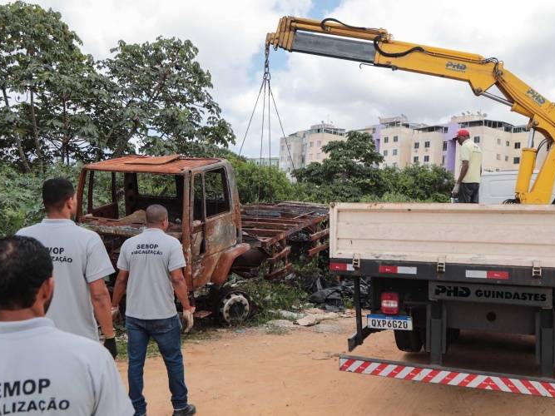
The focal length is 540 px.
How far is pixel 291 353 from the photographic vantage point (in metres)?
6.38

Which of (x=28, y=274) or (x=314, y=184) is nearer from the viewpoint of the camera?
(x=28, y=274)

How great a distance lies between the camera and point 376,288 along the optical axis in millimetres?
4867

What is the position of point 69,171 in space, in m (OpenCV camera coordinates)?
(-4.34, -0.76, 11.52)

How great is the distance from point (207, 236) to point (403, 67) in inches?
143

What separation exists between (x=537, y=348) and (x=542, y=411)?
0.82m

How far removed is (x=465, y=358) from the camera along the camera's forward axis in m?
5.99

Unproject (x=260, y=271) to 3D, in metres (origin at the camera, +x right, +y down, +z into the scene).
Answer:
(-0.25, 0.96, 8.16)

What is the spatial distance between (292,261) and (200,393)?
5164mm

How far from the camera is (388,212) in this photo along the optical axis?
4622 millimetres

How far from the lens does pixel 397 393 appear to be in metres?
4.99

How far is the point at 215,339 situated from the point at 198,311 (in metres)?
0.65

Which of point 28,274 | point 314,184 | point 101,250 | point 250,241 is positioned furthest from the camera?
point 314,184

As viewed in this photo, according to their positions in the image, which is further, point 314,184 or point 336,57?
point 314,184

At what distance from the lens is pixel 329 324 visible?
25.7 feet

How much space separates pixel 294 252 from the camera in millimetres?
10199

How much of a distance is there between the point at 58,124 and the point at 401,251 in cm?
964

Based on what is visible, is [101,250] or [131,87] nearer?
[101,250]

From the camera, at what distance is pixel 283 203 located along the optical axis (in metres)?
12.4

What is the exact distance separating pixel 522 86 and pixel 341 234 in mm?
4386

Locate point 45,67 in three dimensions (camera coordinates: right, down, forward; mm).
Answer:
(-5021, -3037, 11958)

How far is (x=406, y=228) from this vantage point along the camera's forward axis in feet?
14.9

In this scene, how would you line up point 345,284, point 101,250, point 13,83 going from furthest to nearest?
point 13,83
point 345,284
point 101,250
